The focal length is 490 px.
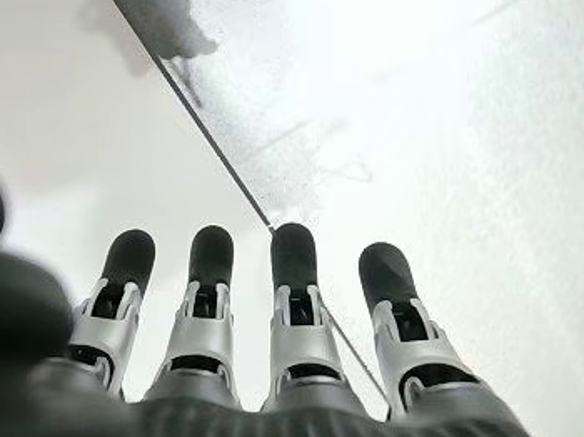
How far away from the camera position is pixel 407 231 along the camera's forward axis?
2.135 feet

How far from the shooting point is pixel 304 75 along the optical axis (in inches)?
22.16

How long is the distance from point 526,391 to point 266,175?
488 mm

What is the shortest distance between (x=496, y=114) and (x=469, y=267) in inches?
7.74

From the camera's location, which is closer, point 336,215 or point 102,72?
point 102,72

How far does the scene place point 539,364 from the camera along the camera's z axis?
0.73 metres

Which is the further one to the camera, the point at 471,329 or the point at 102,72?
the point at 471,329

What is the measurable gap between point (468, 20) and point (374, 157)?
16.0cm

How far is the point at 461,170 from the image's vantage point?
0.61 meters

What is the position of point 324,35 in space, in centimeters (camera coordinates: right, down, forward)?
(3.1, -19.0, 54.5)

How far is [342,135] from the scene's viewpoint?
59.3 cm

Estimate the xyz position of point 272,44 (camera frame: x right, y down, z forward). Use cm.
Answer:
(-2.2, -18.6, 54.8)

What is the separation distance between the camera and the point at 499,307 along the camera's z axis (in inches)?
27.43

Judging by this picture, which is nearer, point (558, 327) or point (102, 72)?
point (102, 72)

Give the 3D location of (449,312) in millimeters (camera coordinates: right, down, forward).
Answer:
(208, 128, 705)

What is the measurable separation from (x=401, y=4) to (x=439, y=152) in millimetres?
167

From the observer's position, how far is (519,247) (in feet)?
2.16

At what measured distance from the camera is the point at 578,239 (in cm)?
65.1

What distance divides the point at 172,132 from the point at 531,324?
53.5 centimetres

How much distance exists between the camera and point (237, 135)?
1.936 feet

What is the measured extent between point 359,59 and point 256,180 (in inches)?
6.95
